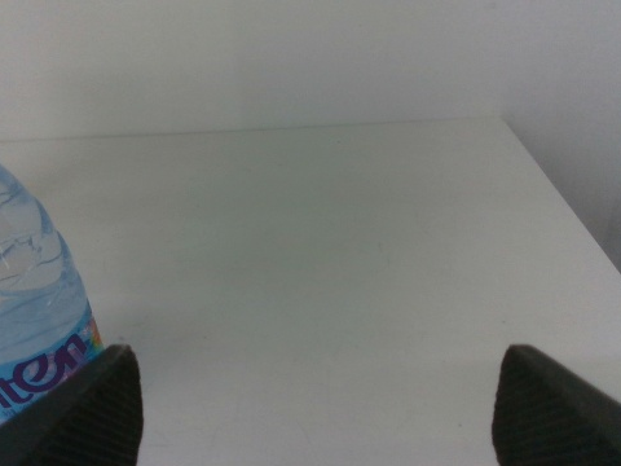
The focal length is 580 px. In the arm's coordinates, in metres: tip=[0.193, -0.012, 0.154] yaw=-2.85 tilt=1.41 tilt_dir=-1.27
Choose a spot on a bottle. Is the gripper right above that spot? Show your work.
Bottle: at (7, 299)
Spot straight below the gripper: below the image
Offset right in the image ≈ -0.130 m
Offset up in the image ≈ 0.114 m
Image right, in the arm's axes = (cos(yaw), sin(yaw)) = (cos(-2.85), sin(-2.85)) = (-0.958, -0.287)
Image up, in the arm's axes = (-sin(yaw), cos(yaw)) = (0.287, -0.958)
Move = offset right × image right + offset up × image up = -0.130 × (-0.958, -0.287) + 0.114 × (0.287, -0.958) = (0.157, -0.072) m
Goal = tip + move = (0.193, -0.012) + (0.157, -0.072) = (0.350, -0.084) m
Length of the move = √(0.157² + (-0.072)²) = 0.173 m
Lined up (within 0.02 m)? 0.173 ≥ 0.02, so no
